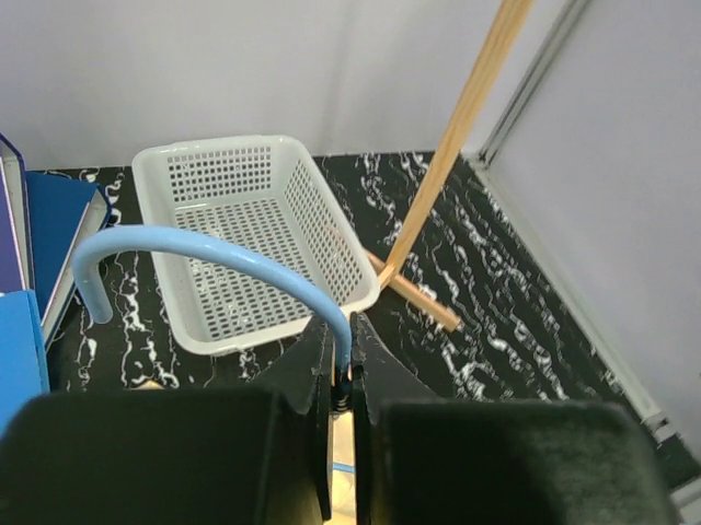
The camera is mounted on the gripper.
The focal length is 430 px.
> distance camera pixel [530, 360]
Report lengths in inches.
27.0
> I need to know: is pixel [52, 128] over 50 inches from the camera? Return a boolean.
False
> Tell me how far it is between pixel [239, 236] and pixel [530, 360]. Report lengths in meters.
0.513
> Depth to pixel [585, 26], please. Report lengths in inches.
30.0
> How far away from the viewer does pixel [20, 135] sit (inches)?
25.0
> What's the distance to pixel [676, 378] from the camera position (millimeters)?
711
